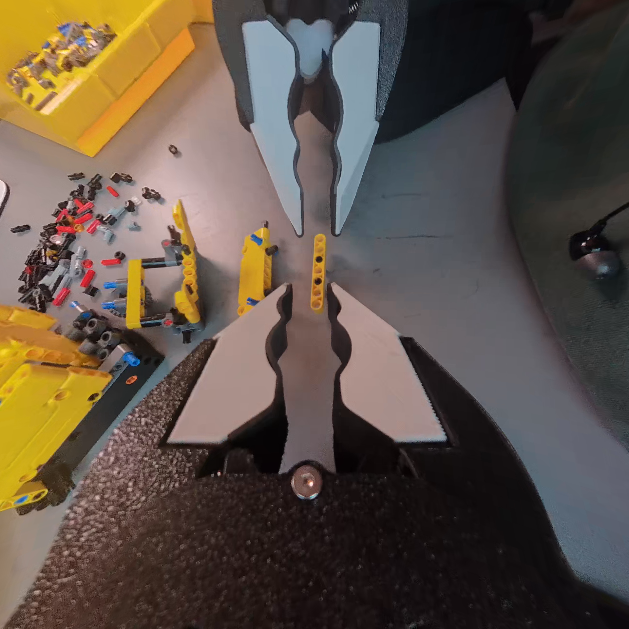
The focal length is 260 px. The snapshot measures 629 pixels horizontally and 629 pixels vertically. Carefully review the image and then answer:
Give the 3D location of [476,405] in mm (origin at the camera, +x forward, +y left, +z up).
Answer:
(72, -44, -25)

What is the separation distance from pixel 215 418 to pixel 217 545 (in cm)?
2.9

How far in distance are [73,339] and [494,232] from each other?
27.8 centimetres

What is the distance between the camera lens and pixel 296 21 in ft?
0.465

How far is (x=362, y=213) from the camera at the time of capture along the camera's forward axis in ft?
0.659

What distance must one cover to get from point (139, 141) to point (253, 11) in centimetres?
22.4

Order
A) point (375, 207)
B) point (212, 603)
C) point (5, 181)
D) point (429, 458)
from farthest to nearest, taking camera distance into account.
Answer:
point (5, 181)
point (375, 207)
point (429, 458)
point (212, 603)

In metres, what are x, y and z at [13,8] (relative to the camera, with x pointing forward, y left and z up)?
(0.351, 0.401, 0.407)

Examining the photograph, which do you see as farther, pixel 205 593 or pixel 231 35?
pixel 231 35

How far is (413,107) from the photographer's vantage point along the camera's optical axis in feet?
0.676

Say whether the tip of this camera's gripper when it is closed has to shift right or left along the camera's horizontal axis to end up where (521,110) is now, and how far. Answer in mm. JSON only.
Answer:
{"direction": "right", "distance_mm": 150}

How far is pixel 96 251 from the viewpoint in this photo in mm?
237

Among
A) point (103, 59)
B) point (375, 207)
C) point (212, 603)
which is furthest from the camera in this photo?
point (103, 59)

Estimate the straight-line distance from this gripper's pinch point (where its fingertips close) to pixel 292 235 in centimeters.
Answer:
7.3

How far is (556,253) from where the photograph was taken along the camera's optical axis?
0.459 ft

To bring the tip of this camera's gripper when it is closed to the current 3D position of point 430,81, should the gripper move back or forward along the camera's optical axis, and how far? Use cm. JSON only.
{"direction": "forward", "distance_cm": 5.3}

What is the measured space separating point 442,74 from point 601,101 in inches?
4.61

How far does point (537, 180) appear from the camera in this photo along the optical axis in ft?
0.522

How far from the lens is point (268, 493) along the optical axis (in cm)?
5.0

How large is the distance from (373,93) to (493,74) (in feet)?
0.498

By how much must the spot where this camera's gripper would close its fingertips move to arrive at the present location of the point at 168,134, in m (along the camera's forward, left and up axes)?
(0.122, 0.152, 0.172)

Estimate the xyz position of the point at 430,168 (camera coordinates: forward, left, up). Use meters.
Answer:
(0.203, -0.089, 0.112)

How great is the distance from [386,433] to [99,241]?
292 mm

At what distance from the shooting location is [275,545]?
0.044 metres

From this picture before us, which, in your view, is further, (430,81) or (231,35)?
(430,81)

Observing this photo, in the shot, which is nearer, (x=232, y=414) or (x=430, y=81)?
(x=232, y=414)

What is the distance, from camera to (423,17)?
22.8cm
